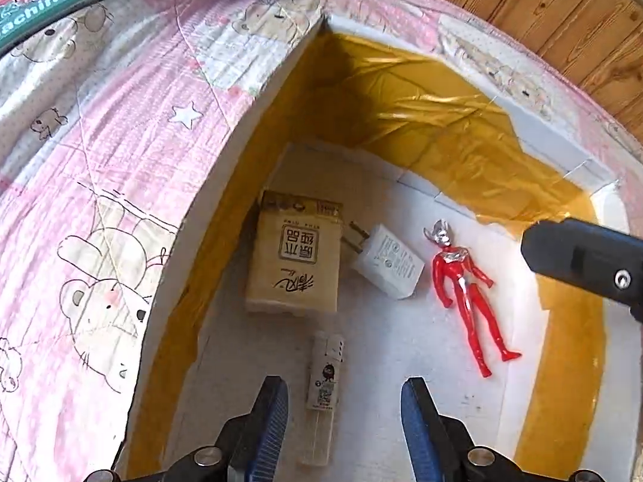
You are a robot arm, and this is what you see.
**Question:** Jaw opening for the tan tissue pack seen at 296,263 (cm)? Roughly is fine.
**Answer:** 5

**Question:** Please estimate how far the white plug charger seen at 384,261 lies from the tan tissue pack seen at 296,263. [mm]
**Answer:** 59

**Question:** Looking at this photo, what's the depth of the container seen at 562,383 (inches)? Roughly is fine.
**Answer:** 8

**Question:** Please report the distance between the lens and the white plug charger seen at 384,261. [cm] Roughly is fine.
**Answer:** 24

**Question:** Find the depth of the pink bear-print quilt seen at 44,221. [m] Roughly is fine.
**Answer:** 0.20

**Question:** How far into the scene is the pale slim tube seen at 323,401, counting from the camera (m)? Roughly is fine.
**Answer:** 0.22

